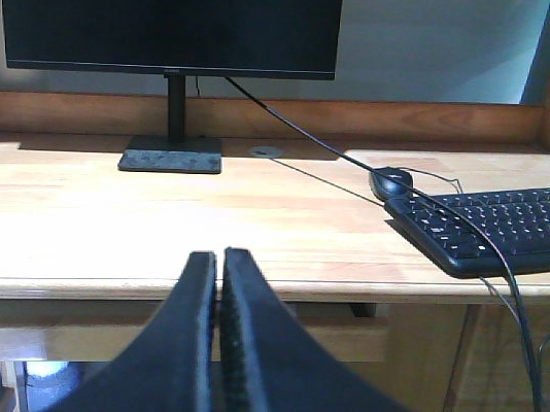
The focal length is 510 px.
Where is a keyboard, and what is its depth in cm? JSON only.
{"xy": [487, 228], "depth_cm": 65.1}
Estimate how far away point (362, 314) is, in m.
0.627
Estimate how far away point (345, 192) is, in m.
0.818
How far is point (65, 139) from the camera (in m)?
0.987
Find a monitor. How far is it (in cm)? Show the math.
Pixel: (172, 1)
Opposite edges: (5, 51), (337, 51)
Apparent size = 337 - 5 = 332 px
Physical size: about 53.7 cm
Distance = focal length * physical size / apparent size = 510 * 53.7 / 332 = 82.5 cm
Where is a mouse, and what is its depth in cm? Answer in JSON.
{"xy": [392, 180], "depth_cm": 78.7}
